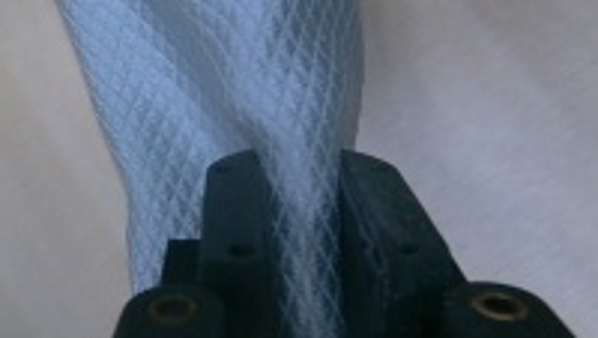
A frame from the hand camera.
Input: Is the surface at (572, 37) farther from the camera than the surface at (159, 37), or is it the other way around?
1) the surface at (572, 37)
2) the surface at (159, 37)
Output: 1)
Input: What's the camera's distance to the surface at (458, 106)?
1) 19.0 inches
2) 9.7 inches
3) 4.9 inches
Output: 3)
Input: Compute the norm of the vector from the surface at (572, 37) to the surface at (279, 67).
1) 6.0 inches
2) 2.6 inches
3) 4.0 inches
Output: 2)
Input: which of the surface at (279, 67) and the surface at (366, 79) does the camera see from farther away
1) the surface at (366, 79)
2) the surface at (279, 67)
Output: 1)
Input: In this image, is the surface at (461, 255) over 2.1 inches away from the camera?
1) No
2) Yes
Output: 2)
